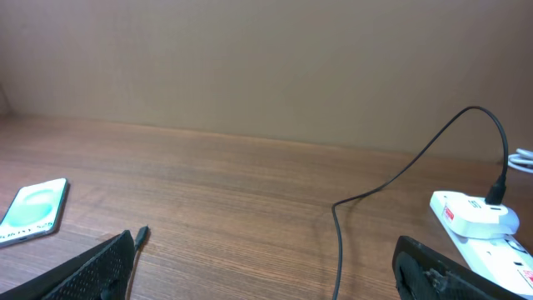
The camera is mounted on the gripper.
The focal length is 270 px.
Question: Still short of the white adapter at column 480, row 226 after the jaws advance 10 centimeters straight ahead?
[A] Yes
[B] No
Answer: A

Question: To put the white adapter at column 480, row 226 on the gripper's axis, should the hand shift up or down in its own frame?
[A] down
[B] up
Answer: A

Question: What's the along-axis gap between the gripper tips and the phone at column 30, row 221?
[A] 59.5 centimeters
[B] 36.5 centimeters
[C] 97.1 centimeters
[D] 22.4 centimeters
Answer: D

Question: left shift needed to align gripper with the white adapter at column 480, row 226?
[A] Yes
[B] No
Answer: B

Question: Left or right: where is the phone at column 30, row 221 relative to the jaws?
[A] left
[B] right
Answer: A

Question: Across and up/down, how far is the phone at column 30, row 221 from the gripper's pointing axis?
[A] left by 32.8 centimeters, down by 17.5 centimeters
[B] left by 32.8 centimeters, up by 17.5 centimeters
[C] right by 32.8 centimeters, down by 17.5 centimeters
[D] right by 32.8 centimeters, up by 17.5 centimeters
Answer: A

